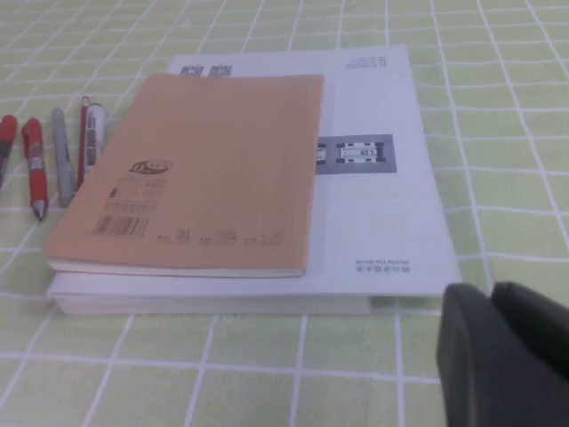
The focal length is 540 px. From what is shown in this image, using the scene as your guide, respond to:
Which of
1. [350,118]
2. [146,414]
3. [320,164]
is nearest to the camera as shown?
[146,414]

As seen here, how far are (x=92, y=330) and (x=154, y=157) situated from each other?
0.389ft

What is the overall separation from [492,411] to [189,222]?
250mm

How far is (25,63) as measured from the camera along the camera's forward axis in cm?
57.6

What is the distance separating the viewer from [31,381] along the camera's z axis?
27.1cm

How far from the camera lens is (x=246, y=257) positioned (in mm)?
280

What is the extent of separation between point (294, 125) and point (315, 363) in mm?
173

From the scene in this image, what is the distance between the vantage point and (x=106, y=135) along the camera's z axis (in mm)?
433

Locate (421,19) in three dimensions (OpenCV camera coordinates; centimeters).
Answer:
(14.6, -20.3, 54.8)

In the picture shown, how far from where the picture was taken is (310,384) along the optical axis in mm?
252

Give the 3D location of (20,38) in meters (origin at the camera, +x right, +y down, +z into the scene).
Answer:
(-0.301, -0.212, 0.635)

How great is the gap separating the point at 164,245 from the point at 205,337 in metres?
0.054

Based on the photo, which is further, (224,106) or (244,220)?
(224,106)

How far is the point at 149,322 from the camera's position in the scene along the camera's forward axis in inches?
11.44

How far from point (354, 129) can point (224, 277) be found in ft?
0.511

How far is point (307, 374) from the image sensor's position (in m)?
0.257

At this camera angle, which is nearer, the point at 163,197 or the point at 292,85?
the point at 163,197

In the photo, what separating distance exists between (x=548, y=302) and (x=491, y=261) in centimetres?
20.6

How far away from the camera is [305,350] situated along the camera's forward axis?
0.267 m

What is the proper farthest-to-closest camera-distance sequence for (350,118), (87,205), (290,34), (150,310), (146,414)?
(290,34) → (350,118) → (87,205) → (150,310) → (146,414)

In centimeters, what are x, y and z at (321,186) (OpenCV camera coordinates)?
(2.7, -2.0, 33.1)

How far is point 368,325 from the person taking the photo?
0.899 ft

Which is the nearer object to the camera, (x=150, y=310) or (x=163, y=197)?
(x=150, y=310)
